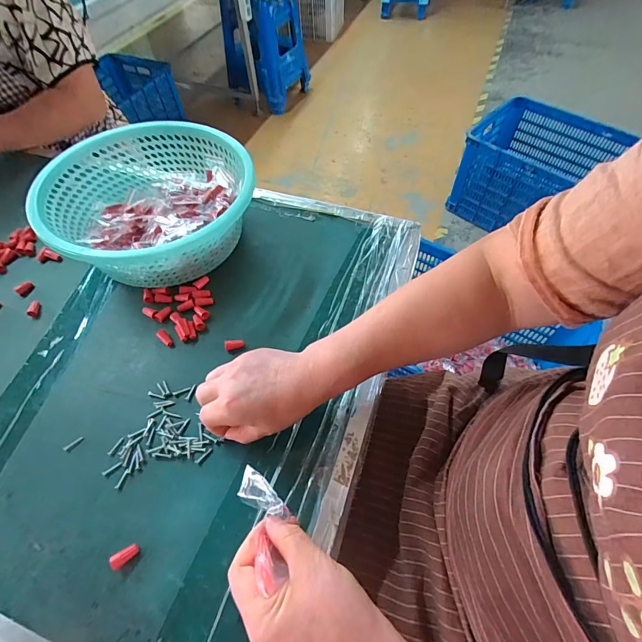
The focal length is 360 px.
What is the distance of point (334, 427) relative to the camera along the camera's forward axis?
389 millimetres

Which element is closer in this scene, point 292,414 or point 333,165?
point 292,414

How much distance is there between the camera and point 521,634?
0.25m

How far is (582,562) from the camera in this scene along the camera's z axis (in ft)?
0.73

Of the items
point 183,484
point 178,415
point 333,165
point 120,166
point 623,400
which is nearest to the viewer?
point 623,400

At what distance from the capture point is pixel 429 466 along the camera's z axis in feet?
1.29

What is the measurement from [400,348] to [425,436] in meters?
0.14

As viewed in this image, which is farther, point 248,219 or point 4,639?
point 248,219

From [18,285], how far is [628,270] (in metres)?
0.70

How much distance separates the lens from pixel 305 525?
1.125 ft

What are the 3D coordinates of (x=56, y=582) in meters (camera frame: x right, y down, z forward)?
(-0.243, 0.239, 0.329)

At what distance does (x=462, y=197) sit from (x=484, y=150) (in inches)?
8.60

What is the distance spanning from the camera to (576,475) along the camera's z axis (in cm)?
24.2

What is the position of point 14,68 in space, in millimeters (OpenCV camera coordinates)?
(-584, -481, 684)

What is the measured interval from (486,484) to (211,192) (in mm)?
479

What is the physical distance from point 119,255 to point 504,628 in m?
0.48

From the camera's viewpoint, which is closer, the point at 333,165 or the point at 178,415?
the point at 178,415

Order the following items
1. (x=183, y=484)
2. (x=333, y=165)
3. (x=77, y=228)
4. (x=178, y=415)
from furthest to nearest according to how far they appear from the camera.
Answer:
1. (x=333, y=165)
2. (x=77, y=228)
3. (x=178, y=415)
4. (x=183, y=484)

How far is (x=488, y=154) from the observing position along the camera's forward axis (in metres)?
1.40

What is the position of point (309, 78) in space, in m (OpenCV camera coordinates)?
(-0.071, -1.441, 2.133)

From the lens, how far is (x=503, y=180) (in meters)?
1.45

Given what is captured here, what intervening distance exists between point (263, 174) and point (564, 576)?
1.91 meters

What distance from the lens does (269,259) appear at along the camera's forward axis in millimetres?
529
